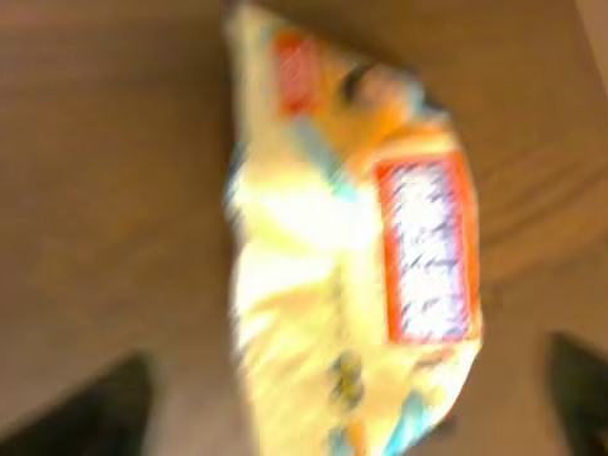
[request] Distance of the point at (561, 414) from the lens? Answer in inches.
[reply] About 3.2 in
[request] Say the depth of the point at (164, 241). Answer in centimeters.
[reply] About 21.9 cm
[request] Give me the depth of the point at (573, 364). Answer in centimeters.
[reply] About 7.5 cm
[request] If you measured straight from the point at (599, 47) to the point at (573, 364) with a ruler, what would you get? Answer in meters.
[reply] About 0.329 m
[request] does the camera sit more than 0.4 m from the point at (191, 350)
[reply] No
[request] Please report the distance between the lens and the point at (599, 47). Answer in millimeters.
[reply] About 297 mm
